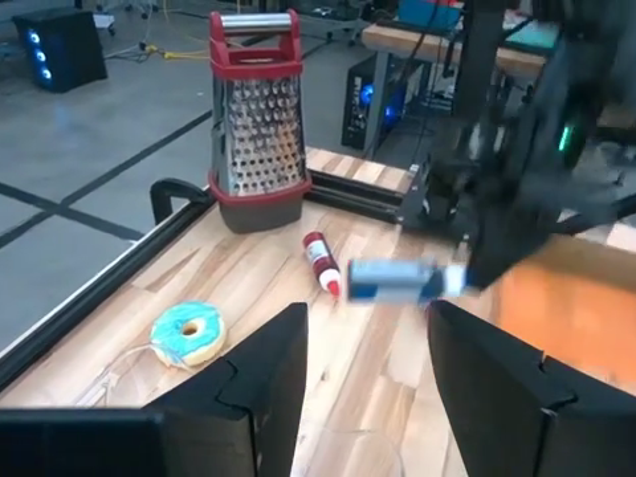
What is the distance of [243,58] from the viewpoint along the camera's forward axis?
557 mm

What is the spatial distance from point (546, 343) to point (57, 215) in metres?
2.29

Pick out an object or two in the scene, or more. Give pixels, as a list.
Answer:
- tube (394, 278)

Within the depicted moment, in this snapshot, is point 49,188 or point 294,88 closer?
point 294,88

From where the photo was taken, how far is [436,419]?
0.46 meters

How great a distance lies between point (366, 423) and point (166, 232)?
1.371ft

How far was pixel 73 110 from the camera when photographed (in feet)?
10.37

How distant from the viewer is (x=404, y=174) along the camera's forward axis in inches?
34.46

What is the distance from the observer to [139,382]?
478mm

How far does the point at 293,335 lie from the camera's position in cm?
8.3

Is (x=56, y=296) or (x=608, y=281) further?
(x=56, y=296)

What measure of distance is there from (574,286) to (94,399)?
0.65 metres

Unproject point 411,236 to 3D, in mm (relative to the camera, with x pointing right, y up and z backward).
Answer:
(158, 3, -718)

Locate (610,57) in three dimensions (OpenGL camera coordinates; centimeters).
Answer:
(17.5, 10.8, -24.8)

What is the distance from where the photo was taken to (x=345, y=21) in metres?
4.69

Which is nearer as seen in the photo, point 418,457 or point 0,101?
point 418,457

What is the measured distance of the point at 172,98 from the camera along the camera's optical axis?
136.25 inches

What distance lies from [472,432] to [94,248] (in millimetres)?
2162
